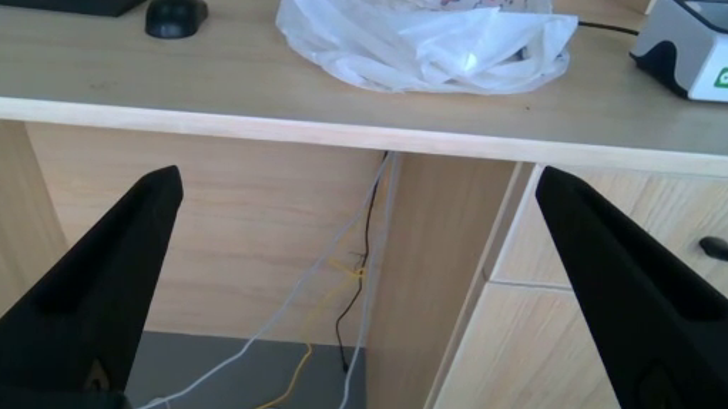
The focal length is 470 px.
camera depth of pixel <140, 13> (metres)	0.50
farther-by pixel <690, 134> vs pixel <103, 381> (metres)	0.31
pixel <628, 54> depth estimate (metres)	0.55
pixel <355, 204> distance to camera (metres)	0.99
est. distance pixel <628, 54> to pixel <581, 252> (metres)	0.53
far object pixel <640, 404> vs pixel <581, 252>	pixel <581, 252>
